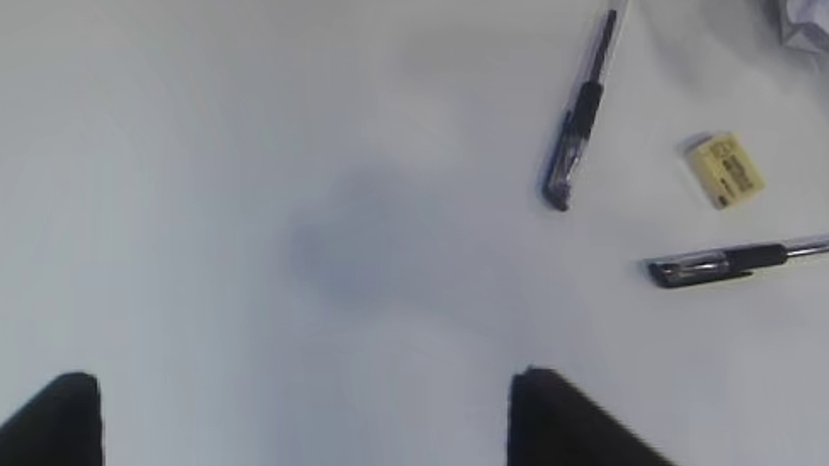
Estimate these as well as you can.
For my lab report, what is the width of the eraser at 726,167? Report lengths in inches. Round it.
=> roughly 1 inch
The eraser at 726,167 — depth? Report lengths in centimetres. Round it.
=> 40 centimetres, roughly.
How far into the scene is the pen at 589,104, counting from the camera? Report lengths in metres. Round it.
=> Roughly 0.40 metres.
